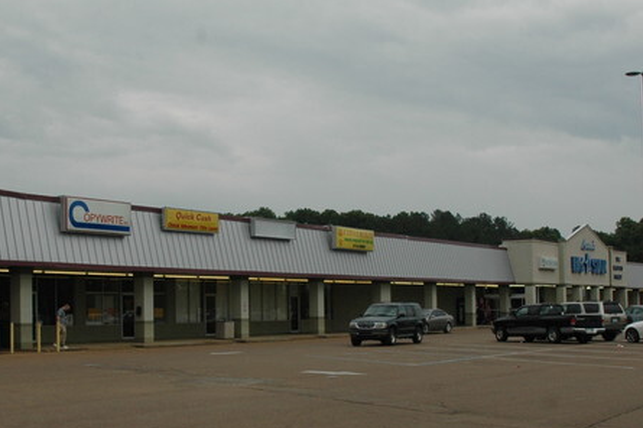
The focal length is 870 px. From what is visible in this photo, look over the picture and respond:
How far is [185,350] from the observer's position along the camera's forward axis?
32744mm

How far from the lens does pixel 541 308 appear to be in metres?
38.2

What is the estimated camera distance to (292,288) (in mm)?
50988

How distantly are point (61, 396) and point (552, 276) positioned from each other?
58185mm

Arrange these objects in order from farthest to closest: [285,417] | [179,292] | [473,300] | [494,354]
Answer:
[473,300] → [179,292] → [494,354] → [285,417]

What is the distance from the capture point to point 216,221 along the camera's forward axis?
40.5m

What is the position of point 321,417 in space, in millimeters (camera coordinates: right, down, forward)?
(-8, 3160, 13386)

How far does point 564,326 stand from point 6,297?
23.6 metres

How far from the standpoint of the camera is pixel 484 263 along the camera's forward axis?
209ft

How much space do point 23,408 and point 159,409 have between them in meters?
2.27

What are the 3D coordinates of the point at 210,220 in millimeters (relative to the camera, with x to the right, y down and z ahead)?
(-5212, 318, 40167)

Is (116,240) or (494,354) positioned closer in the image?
(494,354)

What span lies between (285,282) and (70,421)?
3728 cm

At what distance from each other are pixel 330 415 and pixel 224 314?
3216 centimetres

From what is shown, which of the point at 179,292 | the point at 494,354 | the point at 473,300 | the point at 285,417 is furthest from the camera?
the point at 473,300

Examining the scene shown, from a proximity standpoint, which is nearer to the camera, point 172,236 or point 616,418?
point 616,418

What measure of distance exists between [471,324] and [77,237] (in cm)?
3648

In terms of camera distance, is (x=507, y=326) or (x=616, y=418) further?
(x=507, y=326)

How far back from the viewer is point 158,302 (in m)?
41.0

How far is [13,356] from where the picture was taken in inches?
1111

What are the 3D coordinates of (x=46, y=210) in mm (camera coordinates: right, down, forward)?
(-10817, -145, 33391)

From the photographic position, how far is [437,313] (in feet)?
161

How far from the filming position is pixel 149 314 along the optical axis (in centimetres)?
3732
